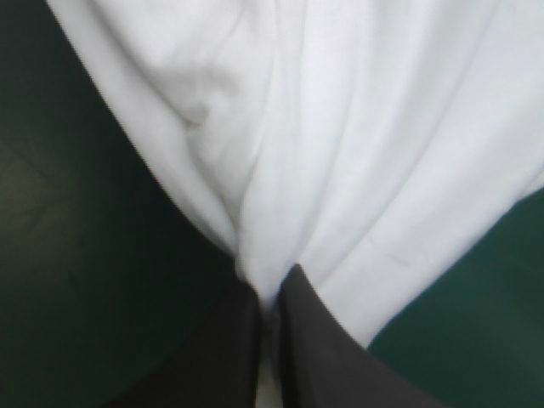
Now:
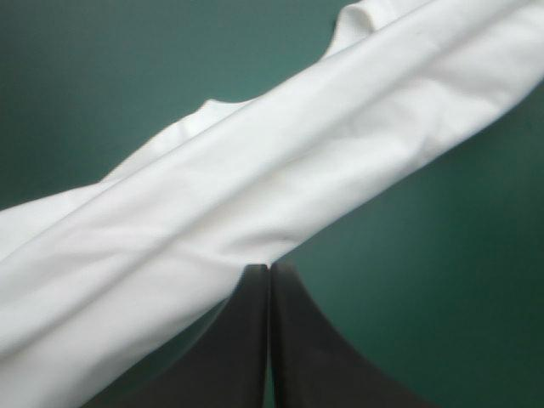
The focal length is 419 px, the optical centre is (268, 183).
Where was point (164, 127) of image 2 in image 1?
out of view
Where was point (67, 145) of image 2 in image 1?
out of view
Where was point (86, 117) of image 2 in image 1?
out of view
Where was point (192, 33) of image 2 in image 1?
out of view
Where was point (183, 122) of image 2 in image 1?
out of view
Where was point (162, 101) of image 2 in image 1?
out of view
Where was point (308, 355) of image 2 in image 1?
on the gripper
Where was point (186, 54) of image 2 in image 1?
out of view
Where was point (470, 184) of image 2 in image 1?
out of view
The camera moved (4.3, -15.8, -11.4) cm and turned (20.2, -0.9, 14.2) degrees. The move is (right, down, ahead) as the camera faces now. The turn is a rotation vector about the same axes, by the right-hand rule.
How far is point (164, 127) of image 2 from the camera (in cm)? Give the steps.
In image 1: out of view, so can't triangulate
Depth ≈ 28.8 cm
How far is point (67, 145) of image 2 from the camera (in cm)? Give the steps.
In image 1: out of view, so can't triangulate
Depth ≈ 27.7 cm
